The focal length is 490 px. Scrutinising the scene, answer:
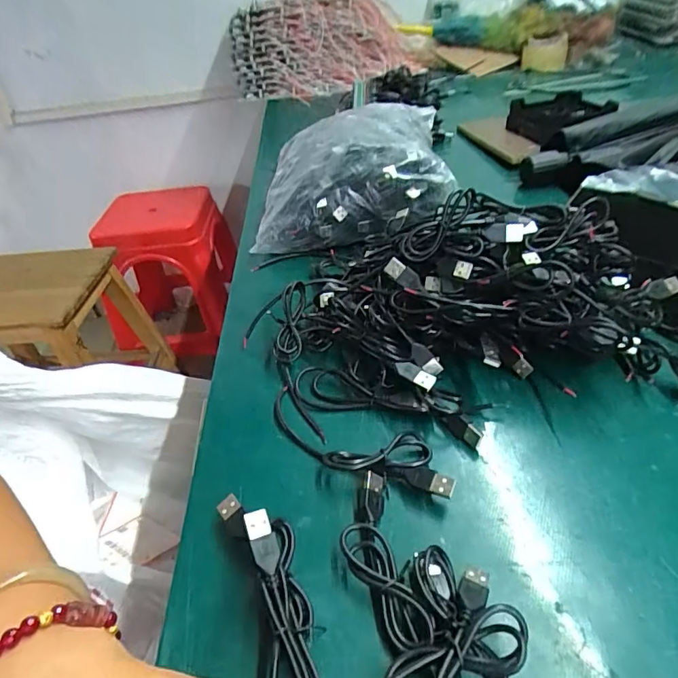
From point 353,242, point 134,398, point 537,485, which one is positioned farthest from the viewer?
point 134,398

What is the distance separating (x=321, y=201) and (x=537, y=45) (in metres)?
0.956

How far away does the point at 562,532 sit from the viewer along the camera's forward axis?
0.281 m

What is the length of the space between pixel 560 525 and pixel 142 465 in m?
0.574

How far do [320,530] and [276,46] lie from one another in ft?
3.506

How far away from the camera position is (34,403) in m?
0.574

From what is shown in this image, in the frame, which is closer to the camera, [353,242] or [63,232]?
[353,242]

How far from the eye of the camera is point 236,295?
1.661 ft

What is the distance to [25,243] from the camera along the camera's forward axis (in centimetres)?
153.2

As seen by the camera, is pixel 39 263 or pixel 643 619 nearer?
pixel 643 619

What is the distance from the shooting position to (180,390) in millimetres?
679

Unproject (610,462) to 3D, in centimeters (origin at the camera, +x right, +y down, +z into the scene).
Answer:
(17.9, 8.1, 32.1)

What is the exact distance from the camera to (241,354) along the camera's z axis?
41.7cm

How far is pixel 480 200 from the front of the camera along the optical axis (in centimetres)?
44.1

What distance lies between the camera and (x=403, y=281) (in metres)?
0.366

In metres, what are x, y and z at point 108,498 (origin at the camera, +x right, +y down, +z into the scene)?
(-0.299, 0.206, 0.629)

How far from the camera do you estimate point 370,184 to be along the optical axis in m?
0.513

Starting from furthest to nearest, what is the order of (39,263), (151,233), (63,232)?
(63,232) → (151,233) → (39,263)

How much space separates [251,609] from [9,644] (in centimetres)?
11.7

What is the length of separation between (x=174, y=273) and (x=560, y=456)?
59.24 inches

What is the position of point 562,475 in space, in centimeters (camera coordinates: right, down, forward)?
(14.4, 8.8, 31.2)

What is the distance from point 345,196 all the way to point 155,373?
1.277ft

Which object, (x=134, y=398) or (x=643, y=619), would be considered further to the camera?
(x=134, y=398)
